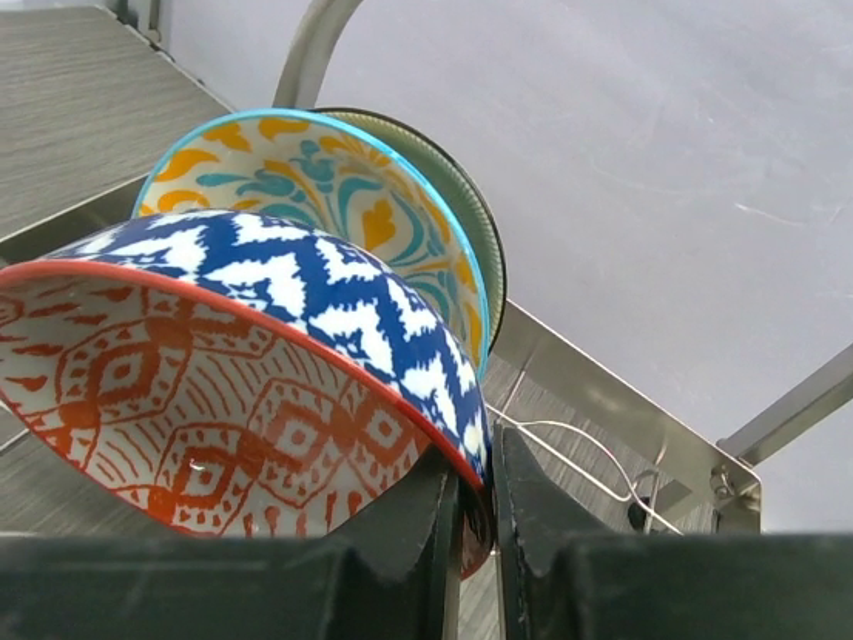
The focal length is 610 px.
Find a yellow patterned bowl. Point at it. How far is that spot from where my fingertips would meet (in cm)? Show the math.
Where the fingertips would meet: at (476, 440), depth ≈ 14.9 cm
Yellow patterned bowl: at (310, 168), depth ≈ 20.7 cm
Ahead = object depth - fingertip depth = 20.7 - 14.9 = 5.8 cm
Right of the fingertips ≈ -5.8 cm
Down from the fingertips ≈ -8.6 cm
Total distance = √(ahead² + right² + down²) = √(5.8² + (-5.8)² + (-8.6)²) = 11.9 cm
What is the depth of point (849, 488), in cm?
41.3
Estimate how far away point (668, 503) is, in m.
0.331
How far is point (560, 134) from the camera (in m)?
0.374
